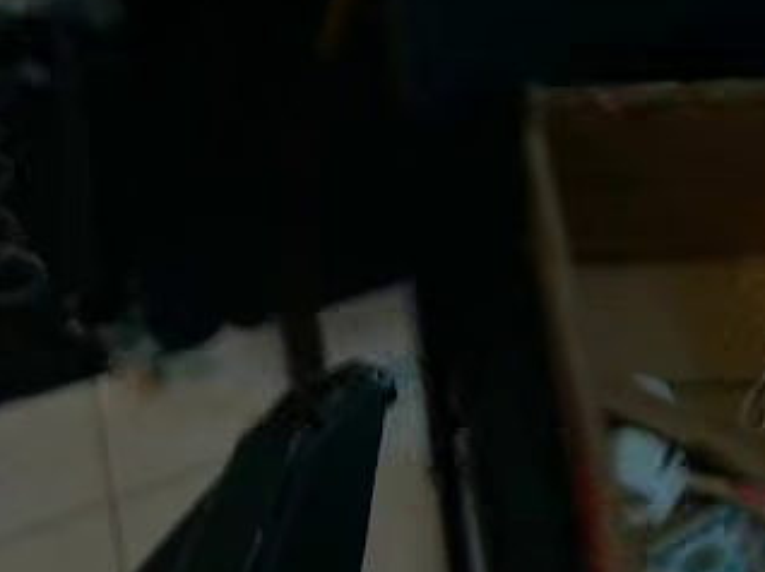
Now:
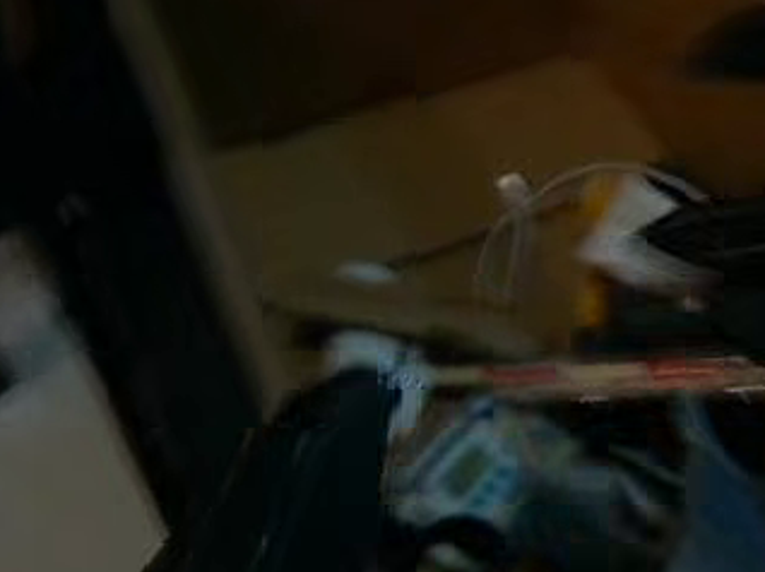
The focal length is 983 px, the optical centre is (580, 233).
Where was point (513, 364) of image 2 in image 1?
[758, 485]
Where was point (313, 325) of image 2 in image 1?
[609, 417]
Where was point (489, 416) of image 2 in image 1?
[728, 522]
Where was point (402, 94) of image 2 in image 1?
[708, 251]
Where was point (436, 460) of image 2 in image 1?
[680, 545]
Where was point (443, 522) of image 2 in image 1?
out of view
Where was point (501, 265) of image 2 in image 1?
[762, 406]
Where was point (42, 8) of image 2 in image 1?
[473, 143]
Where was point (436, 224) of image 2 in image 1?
[715, 361]
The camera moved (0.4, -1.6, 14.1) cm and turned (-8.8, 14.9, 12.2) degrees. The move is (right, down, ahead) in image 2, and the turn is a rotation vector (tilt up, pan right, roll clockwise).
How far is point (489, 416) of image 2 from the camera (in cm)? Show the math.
Same point in image 1: (728, 522)
Lens distortion: small
Corrected for the turn = (728, 522) rotated by (8.8, -14.9, -12.2) degrees = (511, 353)
Disparity in y = 353 - 416 = -63 px
Pixels from centre = 353 - 233 = 120 px
Depth = (focal length * move down - pixels from centre * move ahead) / disparity = (983 * (-1.6) - 120 * 14.1) / (-63) = (-1572.8 - 1692) / (-63) = -3264.8 / (-63) = 51.8 cm
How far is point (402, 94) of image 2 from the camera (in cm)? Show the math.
Same point in image 1: (708, 251)
Lens distortion: small
Corrected for the turn = (708, 251) rotated by (8.8, -14.9, -12.2) degrees = (437, 99)
Disparity in x = 437 - 402 = 35 px
Pixels from centre = 437 - 580 = -143 px
Depth = (focal length * move right - pixels from centre * move ahead) / disparity = (983 * 0.4 - (-143) * 14.1) / 35 = (393.2 - (-2016.3)) / 35 = 2409.5 / 35 = 68.8 cm
